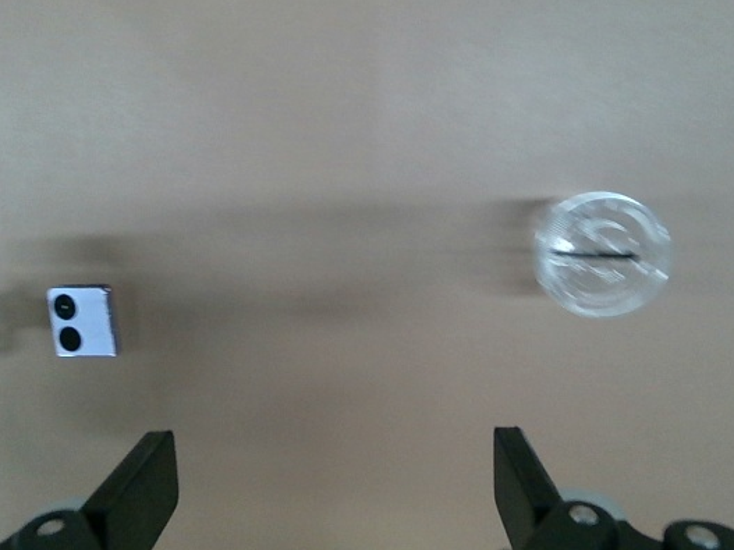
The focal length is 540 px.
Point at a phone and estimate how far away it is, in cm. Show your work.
Pixel: (81, 309)
Endpoints: (78, 285), (86, 356)
Size in the image = sqrt((86 - 78)^2 + (356 - 285)^2) = 71 px
Actual size ≈ 8.6 cm
Distance from the camera = focal length * actual size / size in the image = 540 * 8.6 / 71 = 65.4 cm
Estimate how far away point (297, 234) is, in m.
0.589
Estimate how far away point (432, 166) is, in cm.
55.4
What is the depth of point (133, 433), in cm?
66.7
